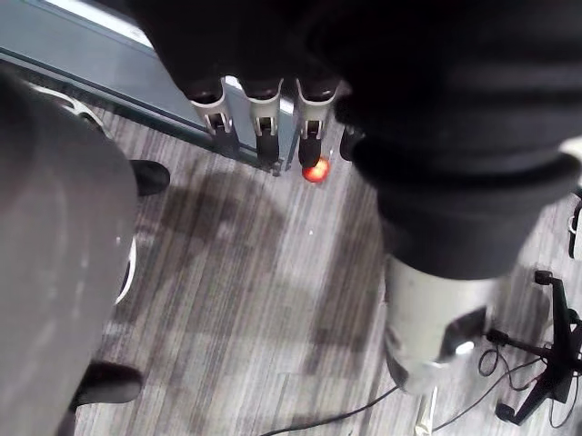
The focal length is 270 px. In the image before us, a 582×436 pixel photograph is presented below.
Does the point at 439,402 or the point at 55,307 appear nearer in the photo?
the point at 55,307

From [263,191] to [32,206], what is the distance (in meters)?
0.534

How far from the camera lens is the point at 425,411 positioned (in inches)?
33.57

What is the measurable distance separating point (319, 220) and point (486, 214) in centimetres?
60.9

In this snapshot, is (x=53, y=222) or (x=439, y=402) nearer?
(x=53, y=222)

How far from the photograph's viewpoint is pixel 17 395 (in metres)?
0.102

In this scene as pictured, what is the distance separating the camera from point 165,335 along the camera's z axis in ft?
1.870

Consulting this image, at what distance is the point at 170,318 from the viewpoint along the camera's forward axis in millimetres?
571

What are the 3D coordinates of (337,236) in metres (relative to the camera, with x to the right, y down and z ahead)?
(0.095, 0.027, 0.691)

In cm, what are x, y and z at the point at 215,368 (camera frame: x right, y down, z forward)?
(-18.4, 31.3, 60.7)

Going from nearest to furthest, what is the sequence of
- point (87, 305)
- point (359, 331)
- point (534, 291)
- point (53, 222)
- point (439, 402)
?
point (53, 222), point (87, 305), point (359, 331), point (439, 402), point (534, 291)

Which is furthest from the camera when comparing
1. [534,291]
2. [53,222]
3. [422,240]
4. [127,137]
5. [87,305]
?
[534,291]

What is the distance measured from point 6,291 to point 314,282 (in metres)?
0.614

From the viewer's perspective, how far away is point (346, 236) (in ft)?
2.292

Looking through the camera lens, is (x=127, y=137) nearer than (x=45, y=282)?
No

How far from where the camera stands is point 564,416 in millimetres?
1263

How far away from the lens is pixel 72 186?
0.353 ft

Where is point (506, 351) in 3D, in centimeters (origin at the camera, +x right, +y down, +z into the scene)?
(79.8, 49.0, 107.4)

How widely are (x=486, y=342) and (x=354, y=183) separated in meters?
0.848

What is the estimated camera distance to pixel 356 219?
27.77 inches

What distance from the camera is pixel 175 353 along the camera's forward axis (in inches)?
22.75

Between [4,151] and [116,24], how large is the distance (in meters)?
0.426

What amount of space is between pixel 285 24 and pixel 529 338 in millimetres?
1470
